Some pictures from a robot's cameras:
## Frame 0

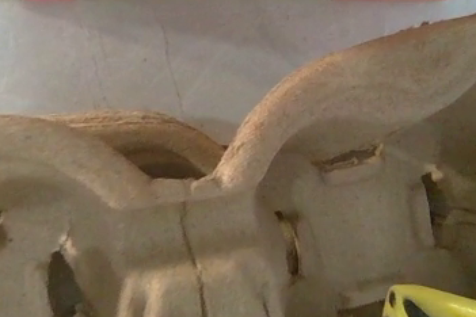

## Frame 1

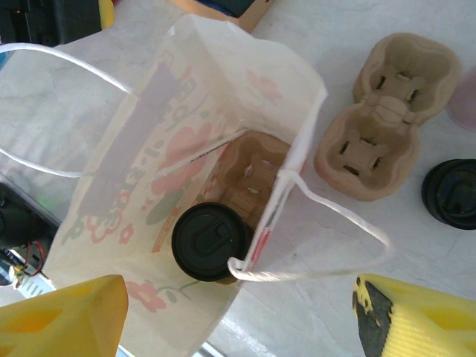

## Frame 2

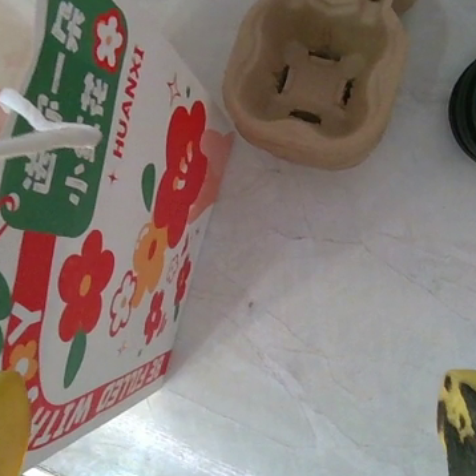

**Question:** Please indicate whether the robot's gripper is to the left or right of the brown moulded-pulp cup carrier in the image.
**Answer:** left

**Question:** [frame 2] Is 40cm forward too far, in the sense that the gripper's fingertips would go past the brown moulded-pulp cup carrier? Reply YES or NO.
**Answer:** YES

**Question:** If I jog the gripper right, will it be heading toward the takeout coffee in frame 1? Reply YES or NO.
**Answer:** NO

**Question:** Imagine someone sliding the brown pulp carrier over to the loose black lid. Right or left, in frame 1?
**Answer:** right

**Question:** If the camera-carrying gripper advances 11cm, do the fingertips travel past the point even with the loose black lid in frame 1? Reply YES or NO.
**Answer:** NO

